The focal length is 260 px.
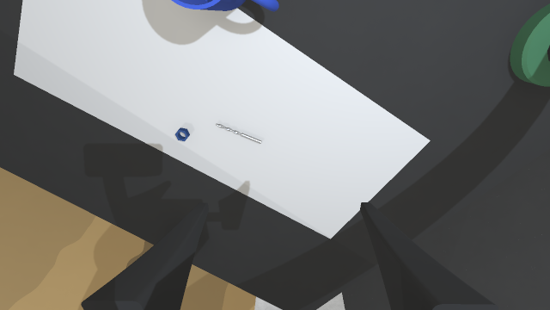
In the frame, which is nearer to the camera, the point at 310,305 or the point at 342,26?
the point at 342,26

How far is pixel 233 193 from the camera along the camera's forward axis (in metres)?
0.417

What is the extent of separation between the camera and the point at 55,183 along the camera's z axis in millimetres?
425

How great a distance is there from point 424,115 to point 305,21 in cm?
19.5

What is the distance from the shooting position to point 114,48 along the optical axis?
0.322 metres

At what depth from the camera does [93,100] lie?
0.354 m

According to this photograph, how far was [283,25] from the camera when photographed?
30.1 centimetres

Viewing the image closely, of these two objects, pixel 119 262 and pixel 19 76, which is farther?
pixel 119 262

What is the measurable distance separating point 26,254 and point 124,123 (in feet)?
1.399

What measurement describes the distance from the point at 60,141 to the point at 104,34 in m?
0.182

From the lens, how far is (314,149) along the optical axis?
1.224 feet

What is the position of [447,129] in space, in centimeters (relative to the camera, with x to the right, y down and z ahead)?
(23.0, -3.4, 35.0)

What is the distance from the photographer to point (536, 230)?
0.452 metres

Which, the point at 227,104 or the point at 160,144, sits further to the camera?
the point at 160,144

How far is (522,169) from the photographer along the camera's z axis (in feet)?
1.730

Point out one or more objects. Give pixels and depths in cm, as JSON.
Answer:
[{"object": "nut", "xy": [180, 136], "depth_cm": 36.9}]

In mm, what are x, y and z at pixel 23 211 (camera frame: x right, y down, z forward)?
(-568, 127, 592)

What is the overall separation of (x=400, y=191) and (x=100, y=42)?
454 mm
